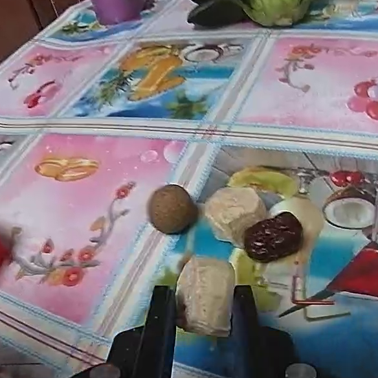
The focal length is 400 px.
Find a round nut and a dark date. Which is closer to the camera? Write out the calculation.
Round nut: pixel (171, 208), depth ~ 18.4 cm
Dark date: pixel (275, 237), depth ~ 16.1 cm
Compare the depths: 16.1 < 18.4
Closer to the camera: dark date
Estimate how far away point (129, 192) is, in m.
0.221
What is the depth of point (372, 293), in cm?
14.8
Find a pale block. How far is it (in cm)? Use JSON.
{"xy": [207, 291], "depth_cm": 12.3}
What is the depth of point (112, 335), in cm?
16.0
